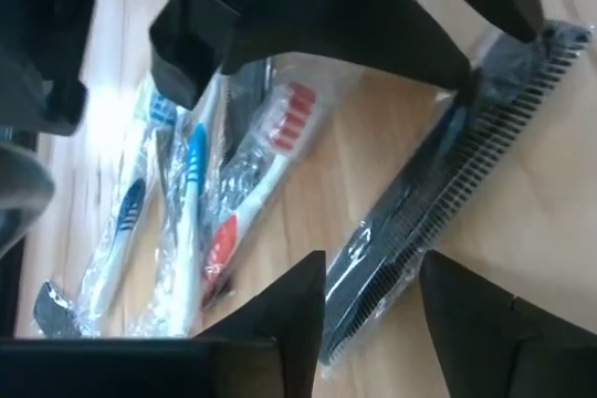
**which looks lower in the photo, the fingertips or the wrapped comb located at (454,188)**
the fingertips

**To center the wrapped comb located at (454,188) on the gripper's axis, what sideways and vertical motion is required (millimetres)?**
25 mm to the right, 20 mm up

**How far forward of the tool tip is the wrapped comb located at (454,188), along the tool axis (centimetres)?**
approximately 1.3 cm

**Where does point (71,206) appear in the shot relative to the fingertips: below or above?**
above

